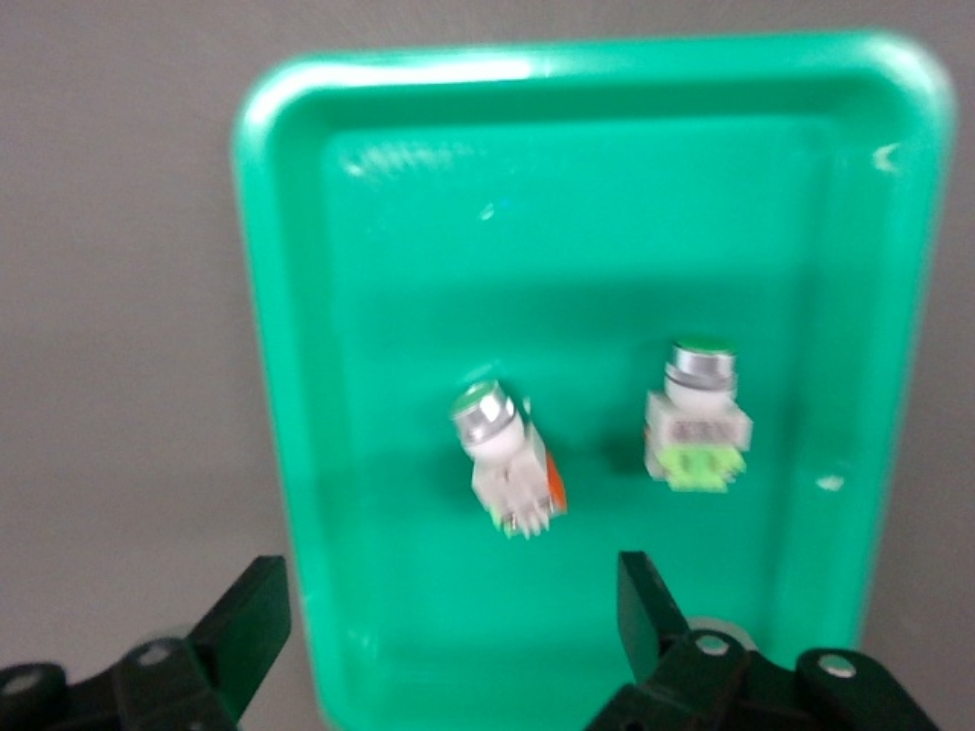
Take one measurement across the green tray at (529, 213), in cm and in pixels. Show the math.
Physical size ≈ 26.2 cm
Edges: (272, 398), (907, 373)
Size in the image = √((907 - 272)² + (398 - 373)²) = 635 px
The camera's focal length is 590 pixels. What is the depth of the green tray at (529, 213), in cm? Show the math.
Depth = focal length × physical size / size in the image = 590 × 26.2 / 635 = 24.3 cm
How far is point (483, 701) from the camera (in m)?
0.32
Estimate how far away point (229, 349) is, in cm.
27.5
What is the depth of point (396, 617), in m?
0.32
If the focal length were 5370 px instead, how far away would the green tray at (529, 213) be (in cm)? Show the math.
Depth = focal length × physical size / size in the image = 5370 × 26.2 / 635 = 221.6 cm
